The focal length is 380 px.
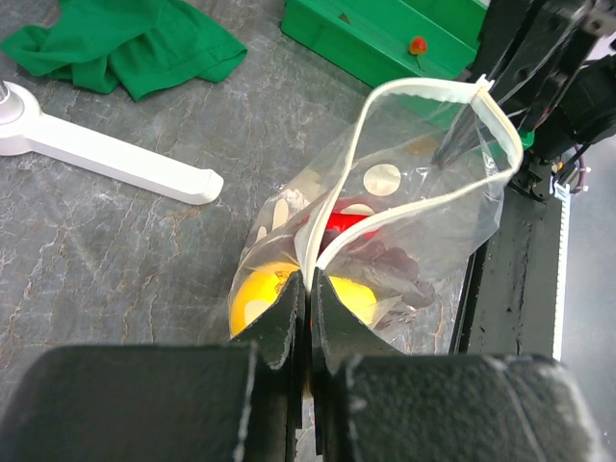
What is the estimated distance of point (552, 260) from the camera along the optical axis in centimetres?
50.5

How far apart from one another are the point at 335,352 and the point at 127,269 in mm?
290

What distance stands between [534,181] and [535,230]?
3.05 inches

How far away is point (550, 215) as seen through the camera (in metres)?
0.539

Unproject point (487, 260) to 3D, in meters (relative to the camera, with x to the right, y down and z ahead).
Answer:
(0.216, 0.034, 0.466)

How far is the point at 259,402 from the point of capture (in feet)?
0.140

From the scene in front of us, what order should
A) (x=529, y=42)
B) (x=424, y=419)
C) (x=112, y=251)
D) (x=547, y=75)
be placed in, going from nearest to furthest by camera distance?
1. (x=424, y=419)
2. (x=529, y=42)
3. (x=547, y=75)
4. (x=112, y=251)

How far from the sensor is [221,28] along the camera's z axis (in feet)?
1.439

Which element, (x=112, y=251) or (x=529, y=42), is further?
(x=112, y=251)

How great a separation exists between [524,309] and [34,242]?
0.511 m

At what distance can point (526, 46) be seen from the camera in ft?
0.810

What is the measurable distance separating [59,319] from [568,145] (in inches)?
24.93

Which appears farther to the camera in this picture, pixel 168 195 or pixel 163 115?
pixel 163 115

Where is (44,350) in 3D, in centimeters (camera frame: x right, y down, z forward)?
(-19.9, 8.7, 27.7)

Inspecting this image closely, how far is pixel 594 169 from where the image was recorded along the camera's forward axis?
630 millimetres

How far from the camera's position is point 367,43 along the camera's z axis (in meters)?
0.447

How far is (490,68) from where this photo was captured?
26.4 centimetres
